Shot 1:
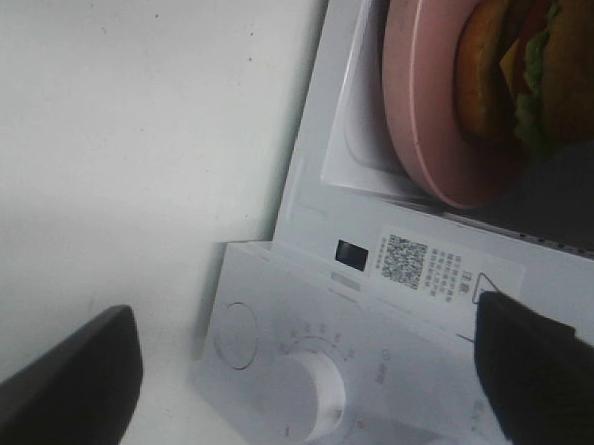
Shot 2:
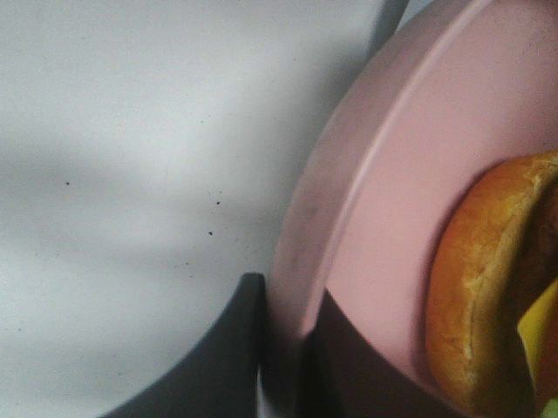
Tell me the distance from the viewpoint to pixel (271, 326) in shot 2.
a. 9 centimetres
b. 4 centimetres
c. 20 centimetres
a
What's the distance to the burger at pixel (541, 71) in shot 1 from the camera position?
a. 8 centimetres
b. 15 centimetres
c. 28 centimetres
c
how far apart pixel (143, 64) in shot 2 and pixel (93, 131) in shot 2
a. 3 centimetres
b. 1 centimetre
a
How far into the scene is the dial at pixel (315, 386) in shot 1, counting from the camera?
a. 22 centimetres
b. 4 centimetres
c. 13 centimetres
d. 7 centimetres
a
